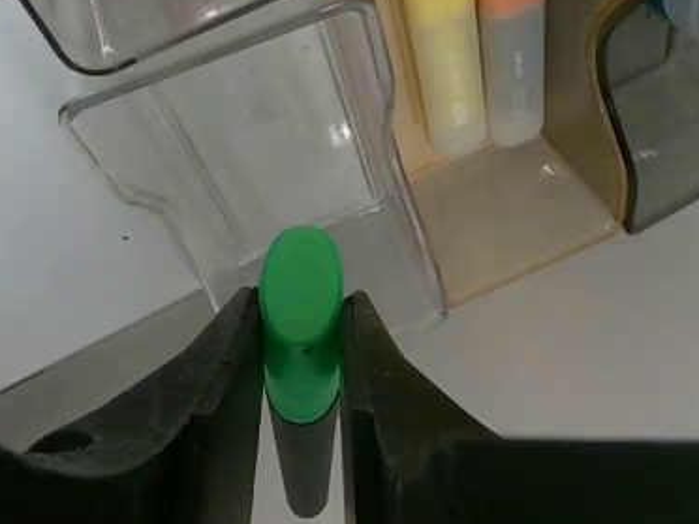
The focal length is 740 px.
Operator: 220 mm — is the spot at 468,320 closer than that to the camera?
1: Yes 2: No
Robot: 2: No
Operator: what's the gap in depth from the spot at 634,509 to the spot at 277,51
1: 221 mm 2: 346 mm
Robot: 1: 221 mm
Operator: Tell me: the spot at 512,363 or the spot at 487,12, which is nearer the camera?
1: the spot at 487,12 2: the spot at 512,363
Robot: 1: the spot at 487,12
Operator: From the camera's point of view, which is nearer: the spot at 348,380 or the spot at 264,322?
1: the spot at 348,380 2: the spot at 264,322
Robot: 1: the spot at 348,380
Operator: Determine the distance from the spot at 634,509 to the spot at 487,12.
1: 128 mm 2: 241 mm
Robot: 2: 241 mm
